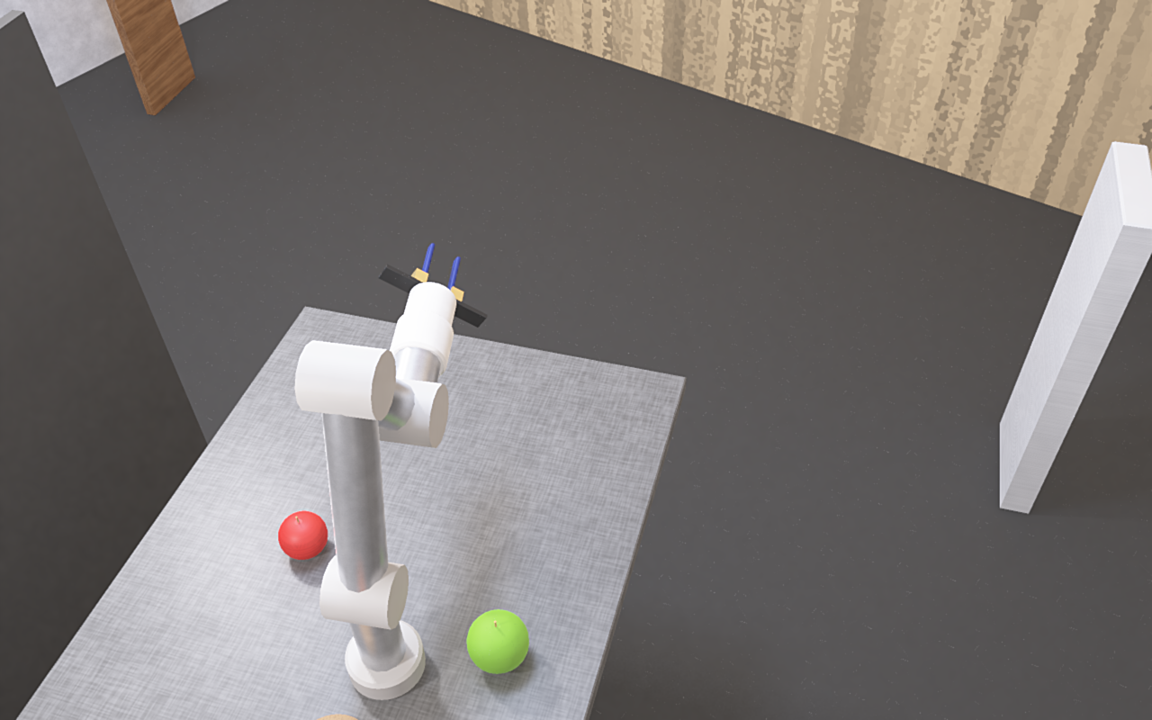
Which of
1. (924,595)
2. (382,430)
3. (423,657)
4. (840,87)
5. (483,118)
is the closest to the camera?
(382,430)

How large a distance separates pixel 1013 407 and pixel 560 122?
1790mm

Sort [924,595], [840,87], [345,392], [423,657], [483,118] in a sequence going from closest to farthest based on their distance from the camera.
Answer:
[345,392] → [423,657] → [924,595] → [840,87] → [483,118]

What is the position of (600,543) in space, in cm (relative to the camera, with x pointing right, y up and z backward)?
(3.3, -24.1, -136.6)

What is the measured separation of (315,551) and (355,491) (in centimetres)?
33.9

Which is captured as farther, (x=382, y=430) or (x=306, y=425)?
(x=306, y=425)

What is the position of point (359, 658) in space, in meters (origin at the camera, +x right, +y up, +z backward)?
(-0.254, -0.350, -1.217)

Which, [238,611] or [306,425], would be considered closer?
[238,611]

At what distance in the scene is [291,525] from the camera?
1.328 metres

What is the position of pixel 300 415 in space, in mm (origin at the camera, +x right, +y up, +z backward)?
(-410, -82, -1540)

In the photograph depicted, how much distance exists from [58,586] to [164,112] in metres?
2.297

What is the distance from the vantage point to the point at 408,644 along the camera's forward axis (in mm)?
1228

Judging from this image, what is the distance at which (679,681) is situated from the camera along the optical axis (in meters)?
2.049

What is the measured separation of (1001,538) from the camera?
227.0 cm

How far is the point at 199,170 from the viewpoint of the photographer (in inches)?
131.83

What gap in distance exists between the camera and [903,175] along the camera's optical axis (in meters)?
3.238

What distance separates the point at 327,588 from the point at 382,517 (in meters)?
0.105

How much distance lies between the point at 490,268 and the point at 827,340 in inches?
37.77

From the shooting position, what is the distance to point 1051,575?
2.201 metres

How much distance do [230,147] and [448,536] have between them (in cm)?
246.9

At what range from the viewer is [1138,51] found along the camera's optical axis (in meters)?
2.709

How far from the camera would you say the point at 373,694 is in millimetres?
1204
